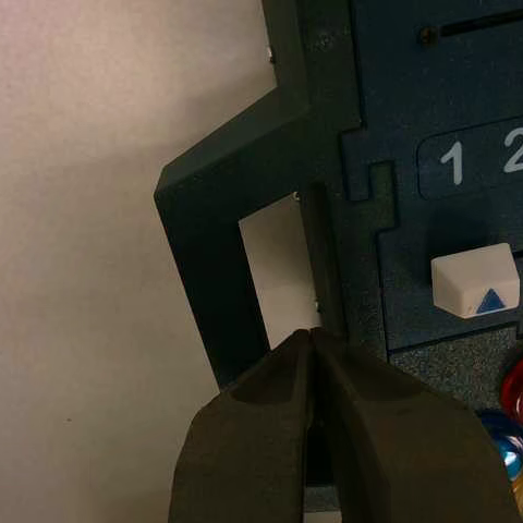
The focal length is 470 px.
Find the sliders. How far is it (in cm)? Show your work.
Position in the image: (475, 281)
Edge pixels: (433, 292), (518, 273)
Span in pixels = sqrt((518 - 433)^2 + (292 - 273)^2) = 87 px
Actual span ≈ 1.9 cm
Distance from the camera = focal length * actual span / span in pixels = 470 * 1.9 / 87 = 10.3 cm
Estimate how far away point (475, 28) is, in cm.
9.3
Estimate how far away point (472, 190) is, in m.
0.11
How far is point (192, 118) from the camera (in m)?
0.18
